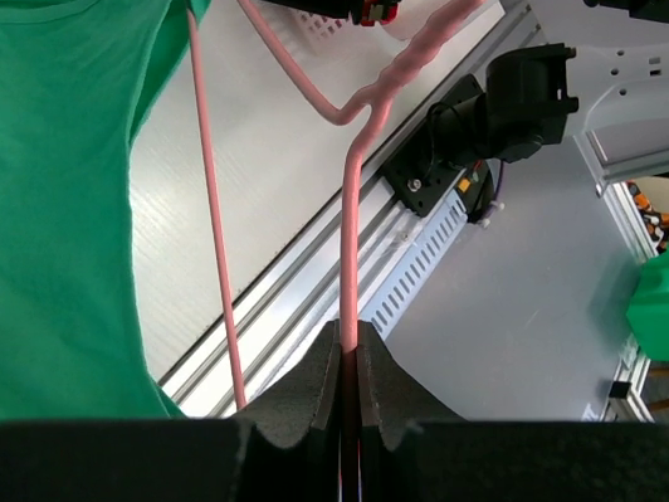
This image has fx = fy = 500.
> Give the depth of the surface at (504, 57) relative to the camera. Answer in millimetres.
I'd say 435 millimetres.
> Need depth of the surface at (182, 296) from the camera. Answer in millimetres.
The camera is 355 millimetres from the surface at (182, 296).
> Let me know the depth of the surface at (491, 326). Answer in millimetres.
Around 557 millimetres.
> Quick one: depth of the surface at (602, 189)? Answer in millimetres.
The surface at (602, 189) sits about 765 millimetres away.
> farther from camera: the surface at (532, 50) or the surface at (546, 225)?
That would be the surface at (546, 225).
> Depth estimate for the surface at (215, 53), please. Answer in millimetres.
Depth: 396 millimetres.
